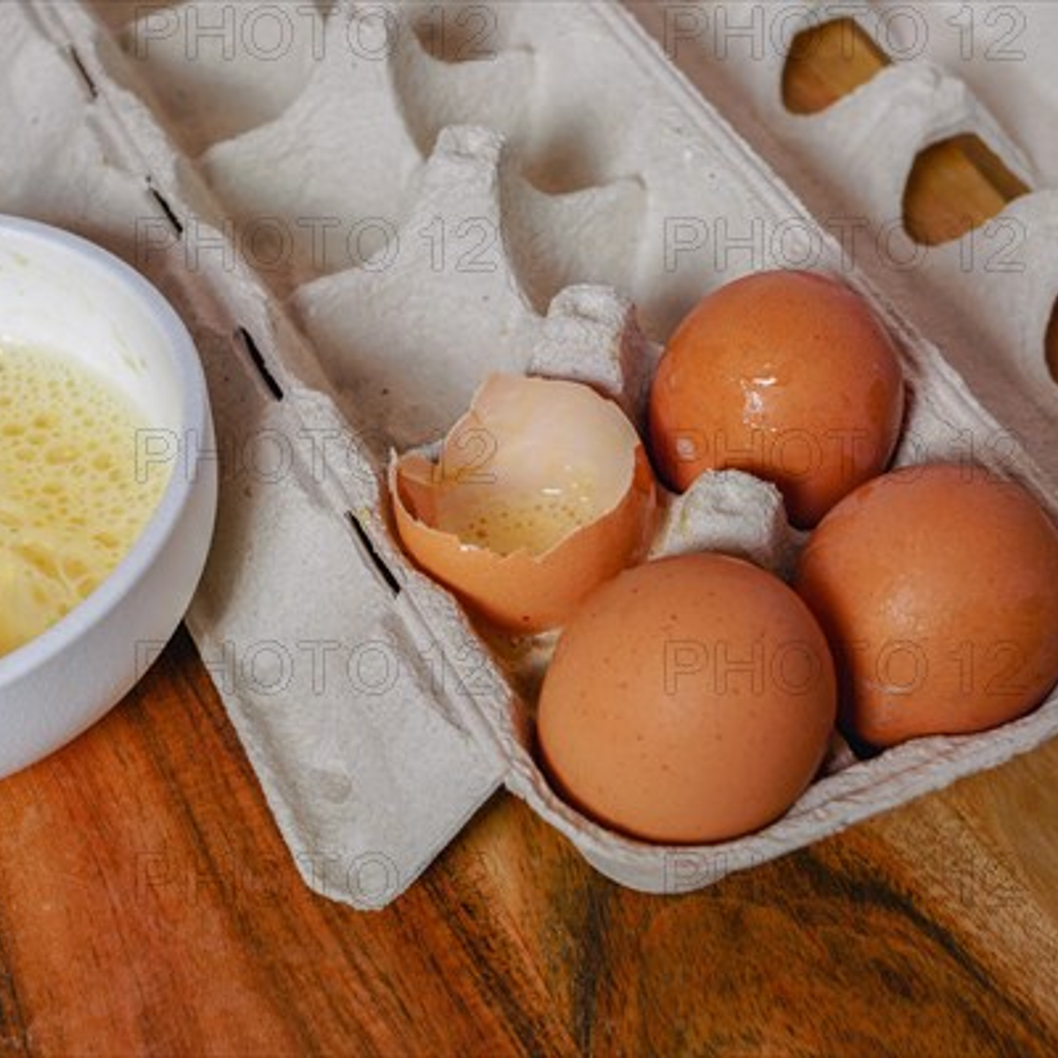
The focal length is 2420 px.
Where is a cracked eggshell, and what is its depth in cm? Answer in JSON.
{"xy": [527, 501], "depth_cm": 39.8}
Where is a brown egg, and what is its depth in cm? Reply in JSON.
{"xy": [689, 702], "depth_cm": 34.5}
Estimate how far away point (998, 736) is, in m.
0.36
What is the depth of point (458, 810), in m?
0.38
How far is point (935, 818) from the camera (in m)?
0.39
